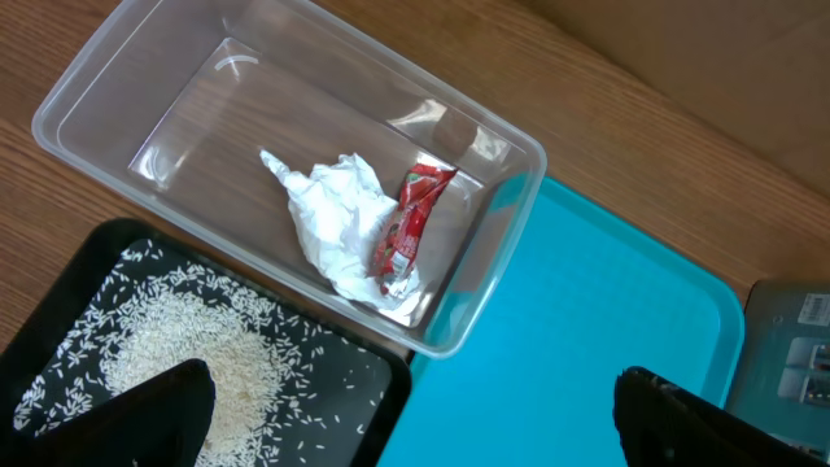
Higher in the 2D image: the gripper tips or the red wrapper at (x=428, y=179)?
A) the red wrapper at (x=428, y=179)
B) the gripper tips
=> A) the red wrapper at (x=428, y=179)
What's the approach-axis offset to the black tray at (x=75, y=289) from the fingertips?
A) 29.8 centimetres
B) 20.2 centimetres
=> B) 20.2 centimetres
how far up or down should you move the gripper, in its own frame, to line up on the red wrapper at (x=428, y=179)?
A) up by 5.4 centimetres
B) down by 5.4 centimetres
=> B) down by 5.4 centimetres
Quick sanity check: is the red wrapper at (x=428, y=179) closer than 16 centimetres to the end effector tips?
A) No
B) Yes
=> A) No
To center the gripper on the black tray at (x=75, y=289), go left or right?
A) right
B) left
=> B) left
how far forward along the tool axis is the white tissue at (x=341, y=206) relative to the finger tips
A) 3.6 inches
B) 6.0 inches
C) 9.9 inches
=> C) 9.9 inches
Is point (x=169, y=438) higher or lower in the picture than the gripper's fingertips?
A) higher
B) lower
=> B) lower
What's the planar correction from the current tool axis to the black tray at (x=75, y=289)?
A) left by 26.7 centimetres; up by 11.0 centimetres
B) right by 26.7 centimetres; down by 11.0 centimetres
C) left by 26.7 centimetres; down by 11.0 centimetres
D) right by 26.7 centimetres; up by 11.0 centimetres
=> C) left by 26.7 centimetres; down by 11.0 centimetres
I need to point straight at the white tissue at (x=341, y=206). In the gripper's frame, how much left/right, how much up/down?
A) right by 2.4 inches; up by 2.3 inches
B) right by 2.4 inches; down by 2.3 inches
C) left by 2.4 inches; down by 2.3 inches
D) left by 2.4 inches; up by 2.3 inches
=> C) left by 2.4 inches; down by 2.3 inches
